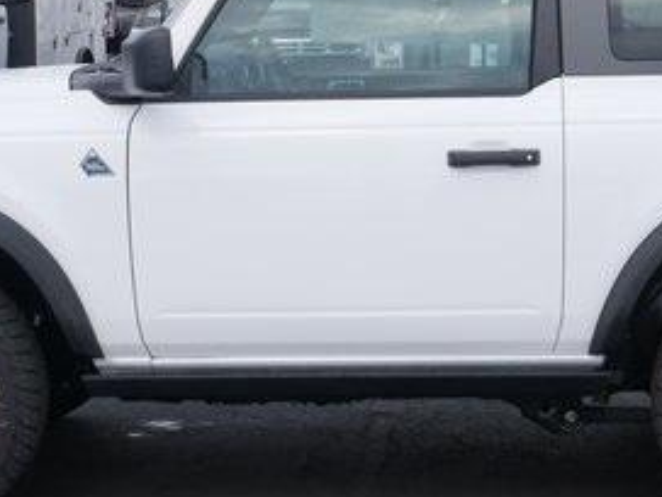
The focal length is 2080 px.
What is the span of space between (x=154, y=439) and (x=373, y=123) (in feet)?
6.92

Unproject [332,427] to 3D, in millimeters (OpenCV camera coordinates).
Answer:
(6, 673, 7894)

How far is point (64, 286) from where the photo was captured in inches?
246

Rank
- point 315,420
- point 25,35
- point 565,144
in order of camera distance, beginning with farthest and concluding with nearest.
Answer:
point 25,35 > point 315,420 > point 565,144

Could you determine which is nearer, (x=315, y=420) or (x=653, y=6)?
(x=653, y=6)

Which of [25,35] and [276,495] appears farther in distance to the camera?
[25,35]

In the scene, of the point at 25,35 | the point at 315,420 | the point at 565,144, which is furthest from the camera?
the point at 25,35

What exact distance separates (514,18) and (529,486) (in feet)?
5.48

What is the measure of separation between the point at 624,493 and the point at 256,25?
1.98m

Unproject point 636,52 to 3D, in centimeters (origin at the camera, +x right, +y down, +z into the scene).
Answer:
(92, -59, 618)

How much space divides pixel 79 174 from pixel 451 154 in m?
1.12

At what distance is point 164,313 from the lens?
6.24 meters

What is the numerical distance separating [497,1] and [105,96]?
121cm

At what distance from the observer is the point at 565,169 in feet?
20.0

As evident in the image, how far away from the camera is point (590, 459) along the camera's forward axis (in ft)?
24.0

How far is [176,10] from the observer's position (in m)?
6.47

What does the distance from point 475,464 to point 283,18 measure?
1.88m

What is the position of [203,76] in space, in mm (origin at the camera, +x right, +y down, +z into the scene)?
(-385, -517, 6256)

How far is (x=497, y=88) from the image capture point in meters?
6.18

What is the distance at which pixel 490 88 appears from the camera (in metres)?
6.18

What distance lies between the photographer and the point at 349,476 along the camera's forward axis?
7146 millimetres

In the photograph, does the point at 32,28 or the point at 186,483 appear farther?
the point at 32,28

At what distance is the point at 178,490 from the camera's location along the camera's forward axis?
7.01 m
